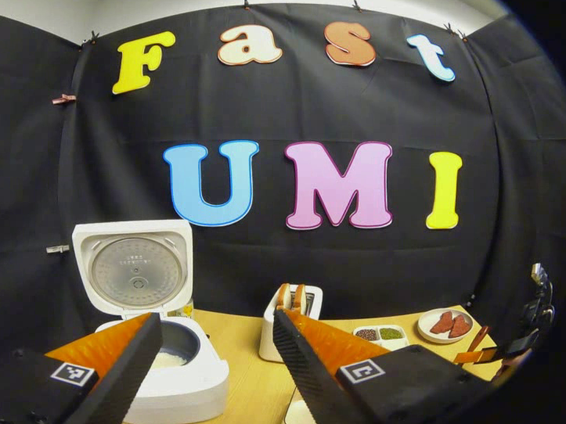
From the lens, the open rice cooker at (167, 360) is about 423 mm away.
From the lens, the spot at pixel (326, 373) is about 81 mm away.
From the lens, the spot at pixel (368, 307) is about 833 mm away.
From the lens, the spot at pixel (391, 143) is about 767 mm away.
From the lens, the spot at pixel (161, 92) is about 749 mm away.
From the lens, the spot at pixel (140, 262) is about 438 mm away.
